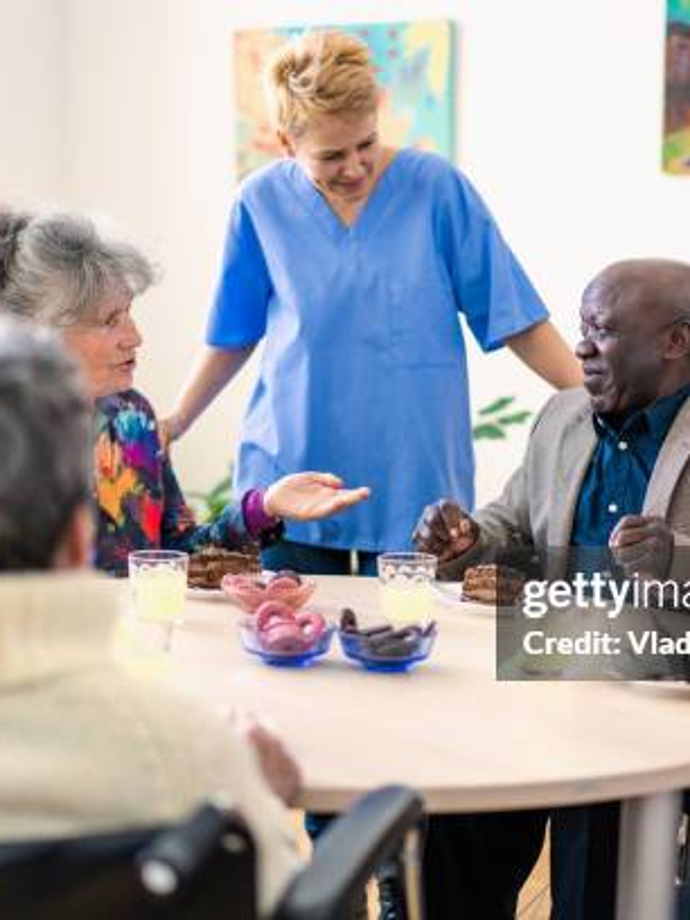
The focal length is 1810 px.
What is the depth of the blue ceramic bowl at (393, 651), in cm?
218.6
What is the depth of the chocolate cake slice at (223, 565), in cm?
265.8
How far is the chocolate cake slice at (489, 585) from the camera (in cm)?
255.9
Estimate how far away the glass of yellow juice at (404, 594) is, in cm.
243.4
